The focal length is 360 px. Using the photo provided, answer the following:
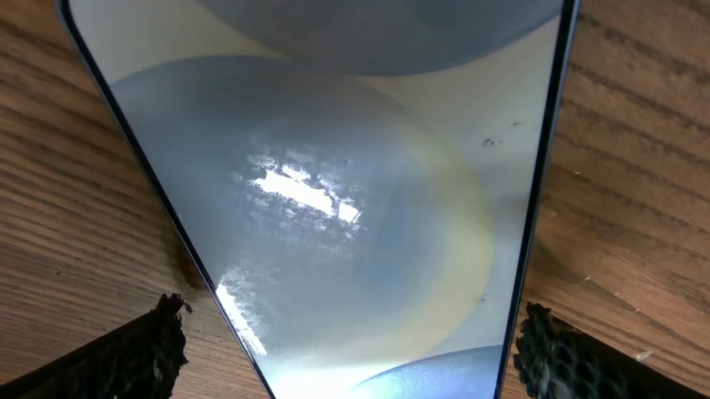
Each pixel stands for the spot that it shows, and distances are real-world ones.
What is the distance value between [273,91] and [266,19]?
0.48 inches

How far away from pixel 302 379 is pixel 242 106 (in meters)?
0.097

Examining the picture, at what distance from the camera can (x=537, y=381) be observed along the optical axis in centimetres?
9.1

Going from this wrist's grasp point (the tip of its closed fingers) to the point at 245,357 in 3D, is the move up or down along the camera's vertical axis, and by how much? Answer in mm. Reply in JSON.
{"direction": "down", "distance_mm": 18}

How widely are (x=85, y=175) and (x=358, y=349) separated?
8.7 cm

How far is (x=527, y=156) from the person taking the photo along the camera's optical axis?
0.247ft

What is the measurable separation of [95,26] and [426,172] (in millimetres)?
66

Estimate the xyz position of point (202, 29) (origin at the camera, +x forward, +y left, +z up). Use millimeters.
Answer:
(61, 26, 29)

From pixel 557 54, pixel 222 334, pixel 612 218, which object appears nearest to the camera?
pixel 557 54

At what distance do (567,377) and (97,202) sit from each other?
11.4 centimetres

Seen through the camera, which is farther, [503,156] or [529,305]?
[529,305]

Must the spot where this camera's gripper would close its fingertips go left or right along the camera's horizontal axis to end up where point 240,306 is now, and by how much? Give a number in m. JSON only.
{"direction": "left", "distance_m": 0.032}

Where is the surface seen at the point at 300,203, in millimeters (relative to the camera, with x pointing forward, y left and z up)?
(81, 13, -1)

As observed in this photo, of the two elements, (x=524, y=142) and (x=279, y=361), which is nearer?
(x=524, y=142)

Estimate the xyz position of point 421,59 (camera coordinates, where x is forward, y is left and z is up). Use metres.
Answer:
(0.064, -0.011, 0.025)

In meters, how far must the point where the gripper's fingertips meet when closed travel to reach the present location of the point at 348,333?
0.014

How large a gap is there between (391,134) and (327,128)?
1.3cm

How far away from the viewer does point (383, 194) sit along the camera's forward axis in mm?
80

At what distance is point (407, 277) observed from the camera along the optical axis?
0.095 meters

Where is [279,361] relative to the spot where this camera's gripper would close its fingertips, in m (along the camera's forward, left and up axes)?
(0.023, 0.024, -0.020)

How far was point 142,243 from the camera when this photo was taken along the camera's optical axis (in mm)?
90

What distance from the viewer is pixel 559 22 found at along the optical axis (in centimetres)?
6.1

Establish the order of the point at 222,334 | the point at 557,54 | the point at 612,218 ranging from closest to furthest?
1. the point at 557,54
2. the point at 612,218
3. the point at 222,334

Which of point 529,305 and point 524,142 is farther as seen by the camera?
point 529,305

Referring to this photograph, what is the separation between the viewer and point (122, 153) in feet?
0.249

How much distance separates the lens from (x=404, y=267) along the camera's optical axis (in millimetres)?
93

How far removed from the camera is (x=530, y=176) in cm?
7.8
